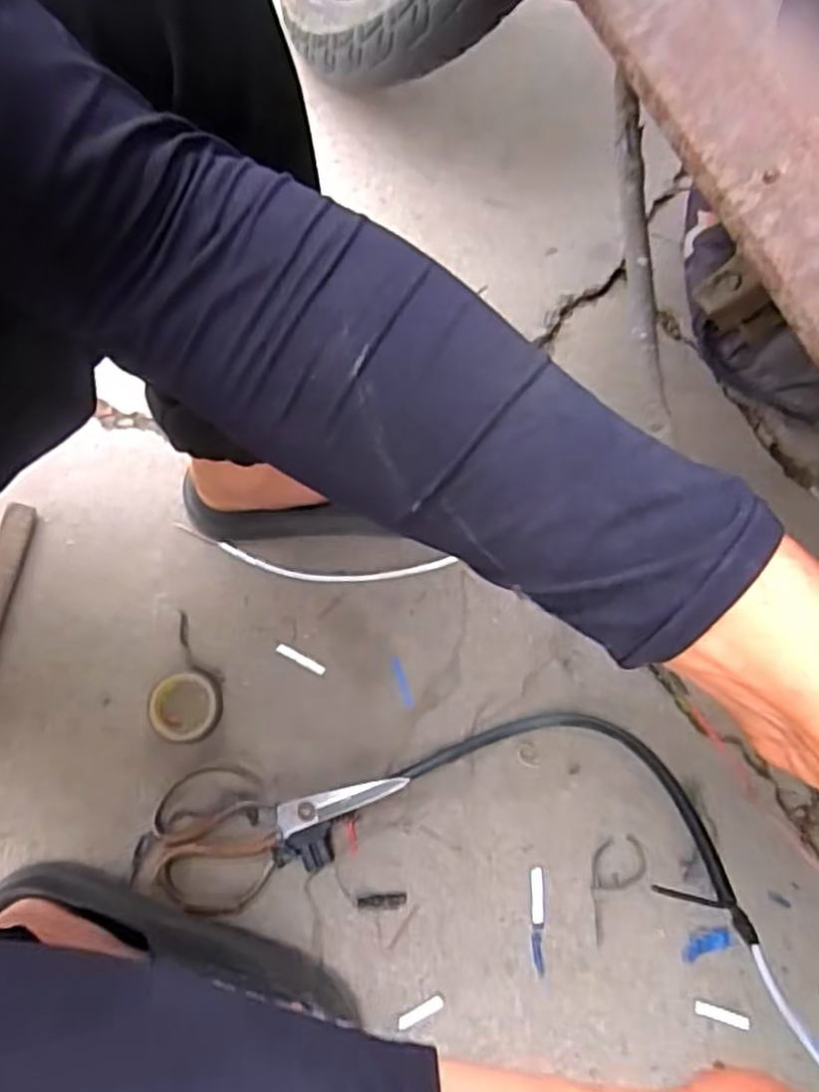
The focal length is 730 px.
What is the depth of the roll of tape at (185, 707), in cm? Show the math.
Opposite edges: (147, 707), (223, 707)
Real span ~ 6.3 cm
Span in the image = 223 - 147 = 76 px
Depth = focal length * real span / span in the image = 730 * 6.3 / 76 = 60.5 cm
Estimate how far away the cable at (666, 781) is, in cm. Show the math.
Opposite edges: (400, 769), (759, 945)
Real span ~ 28.3 cm
Span in the image = sqrt((759 - 400)**2 + (945 - 769)**2) = 400 px
Depth = focal length * real span / span in the image = 730 * 28.3 / 400 = 51.6 cm
